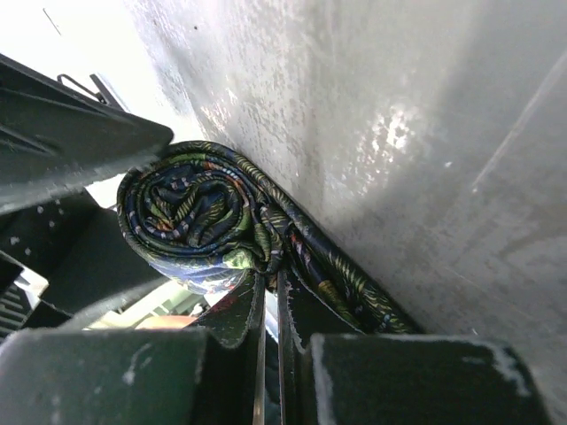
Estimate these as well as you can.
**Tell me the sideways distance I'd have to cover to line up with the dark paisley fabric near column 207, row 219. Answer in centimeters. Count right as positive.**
-2.5

